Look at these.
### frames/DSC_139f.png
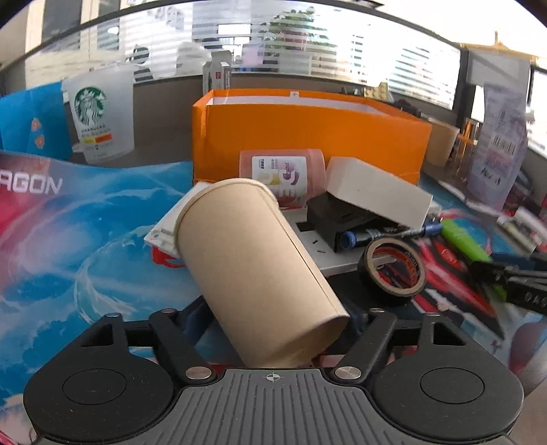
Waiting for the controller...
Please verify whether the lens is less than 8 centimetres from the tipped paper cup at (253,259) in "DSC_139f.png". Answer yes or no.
No.

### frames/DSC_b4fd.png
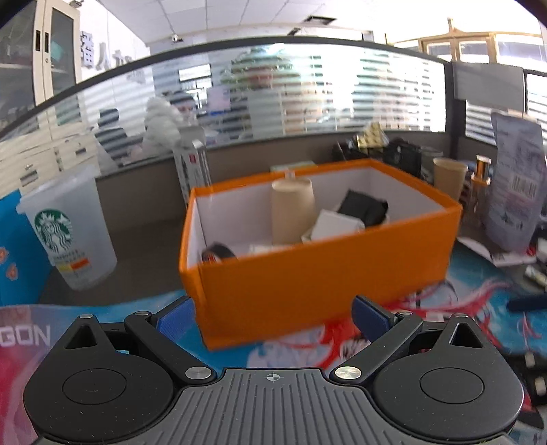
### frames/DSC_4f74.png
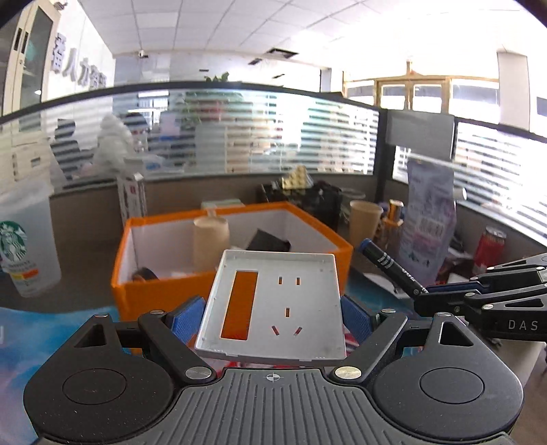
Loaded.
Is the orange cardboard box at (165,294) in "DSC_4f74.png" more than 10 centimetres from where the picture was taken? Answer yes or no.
Yes.

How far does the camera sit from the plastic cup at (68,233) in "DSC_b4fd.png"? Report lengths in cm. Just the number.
28.1

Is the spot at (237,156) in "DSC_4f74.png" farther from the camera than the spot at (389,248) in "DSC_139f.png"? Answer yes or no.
Yes.

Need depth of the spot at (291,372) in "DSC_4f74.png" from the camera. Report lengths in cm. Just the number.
6.1

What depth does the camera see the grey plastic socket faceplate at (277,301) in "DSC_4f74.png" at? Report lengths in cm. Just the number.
15.2

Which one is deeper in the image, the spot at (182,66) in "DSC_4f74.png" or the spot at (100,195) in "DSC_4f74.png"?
spot at (182,66) in "DSC_4f74.png"

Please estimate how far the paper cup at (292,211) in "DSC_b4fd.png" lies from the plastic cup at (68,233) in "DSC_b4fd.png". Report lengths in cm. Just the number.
32.6

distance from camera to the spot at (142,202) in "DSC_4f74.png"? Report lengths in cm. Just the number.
45.5

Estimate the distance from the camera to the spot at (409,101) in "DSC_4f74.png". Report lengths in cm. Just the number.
361.5

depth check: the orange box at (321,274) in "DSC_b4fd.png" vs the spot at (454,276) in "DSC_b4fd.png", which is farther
spot at (454,276) in "DSC_b4fd.png"

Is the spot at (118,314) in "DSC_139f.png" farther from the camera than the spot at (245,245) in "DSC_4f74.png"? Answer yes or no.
No.

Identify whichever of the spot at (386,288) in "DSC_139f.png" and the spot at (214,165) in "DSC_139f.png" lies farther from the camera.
spot at (214,165) in "DSC_139f.png"

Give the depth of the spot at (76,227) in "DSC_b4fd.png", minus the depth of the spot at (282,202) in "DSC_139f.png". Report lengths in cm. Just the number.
5.7

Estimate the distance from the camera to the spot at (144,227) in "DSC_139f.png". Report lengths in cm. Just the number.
22.9

